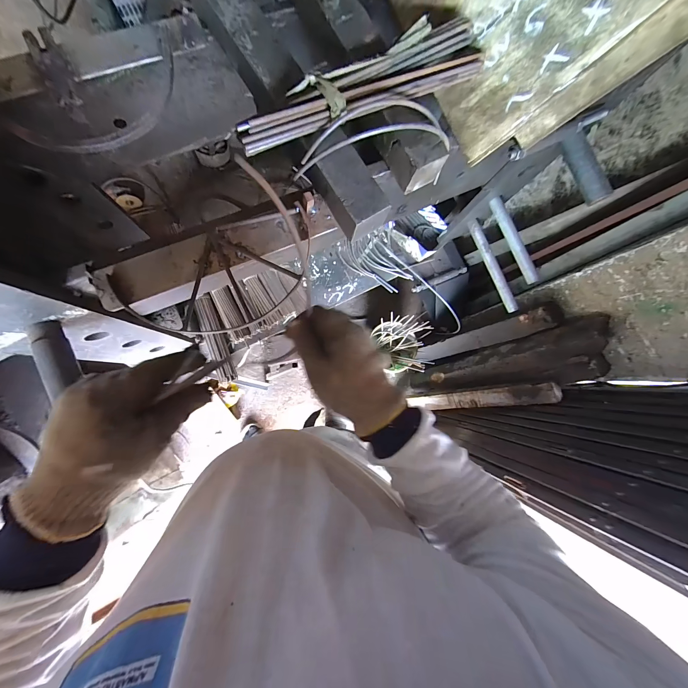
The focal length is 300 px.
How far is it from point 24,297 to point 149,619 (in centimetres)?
30.8

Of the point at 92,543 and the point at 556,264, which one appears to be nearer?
the point at 92,543

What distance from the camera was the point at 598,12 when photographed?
1.014 feet

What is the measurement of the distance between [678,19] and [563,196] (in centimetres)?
61.9

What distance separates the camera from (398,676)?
0.14m

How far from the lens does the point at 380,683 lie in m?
0.14

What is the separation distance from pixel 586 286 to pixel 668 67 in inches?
16.31

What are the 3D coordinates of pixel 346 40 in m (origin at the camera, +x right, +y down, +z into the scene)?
(0.003, -0.360, 0.354)

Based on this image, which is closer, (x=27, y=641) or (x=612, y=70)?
(x=27, y=641)

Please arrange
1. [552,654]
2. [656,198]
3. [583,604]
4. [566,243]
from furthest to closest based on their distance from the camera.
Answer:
[566,243]
[656,198]
[583,604]
[552,654]

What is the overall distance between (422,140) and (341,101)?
0.10 m

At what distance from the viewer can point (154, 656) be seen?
0.17 meters

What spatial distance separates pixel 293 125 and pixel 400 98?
13.2 centimetres

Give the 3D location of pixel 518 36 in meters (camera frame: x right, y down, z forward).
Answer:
(0.203, -0.358, 0.348)

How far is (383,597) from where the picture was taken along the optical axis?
7.07 inches

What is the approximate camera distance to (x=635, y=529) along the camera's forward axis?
39.5 cm

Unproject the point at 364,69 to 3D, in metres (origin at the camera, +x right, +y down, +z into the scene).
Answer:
(0.023, -0.306, 0.333)

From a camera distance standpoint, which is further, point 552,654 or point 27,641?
point 27,641

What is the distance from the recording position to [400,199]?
0.51 metres

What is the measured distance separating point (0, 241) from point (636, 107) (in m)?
1.17

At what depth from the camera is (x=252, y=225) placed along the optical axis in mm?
356

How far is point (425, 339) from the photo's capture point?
112.6 cm

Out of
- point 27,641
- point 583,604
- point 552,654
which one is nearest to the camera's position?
point 552,654
